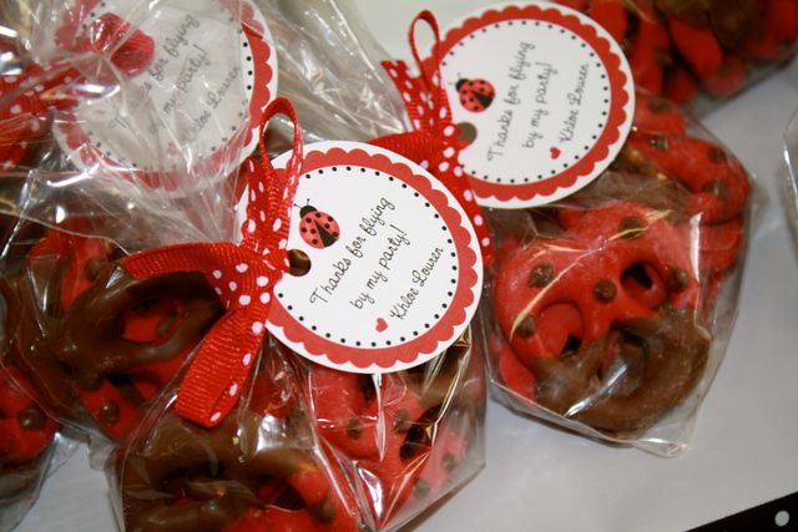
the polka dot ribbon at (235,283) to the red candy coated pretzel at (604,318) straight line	9.8 centimetres.
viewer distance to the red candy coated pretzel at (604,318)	39.7 centimetres.
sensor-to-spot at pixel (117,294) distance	37.3 centimetres.
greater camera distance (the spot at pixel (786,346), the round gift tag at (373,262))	The spot at pixel (786,346).
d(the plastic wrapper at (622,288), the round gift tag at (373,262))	6.9 centimetres.
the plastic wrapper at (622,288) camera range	39.9 centimetres.
